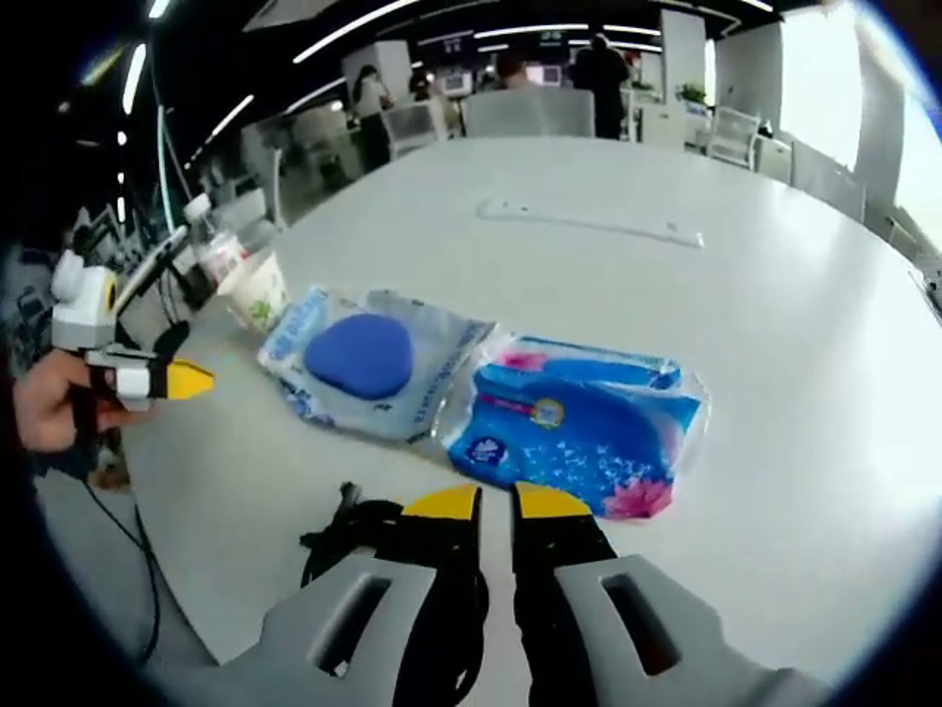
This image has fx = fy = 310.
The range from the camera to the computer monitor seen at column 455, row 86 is ninety-four inches.
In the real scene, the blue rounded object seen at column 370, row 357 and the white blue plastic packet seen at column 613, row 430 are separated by seven inches, point to point.
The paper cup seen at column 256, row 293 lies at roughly nine inches from the camera.
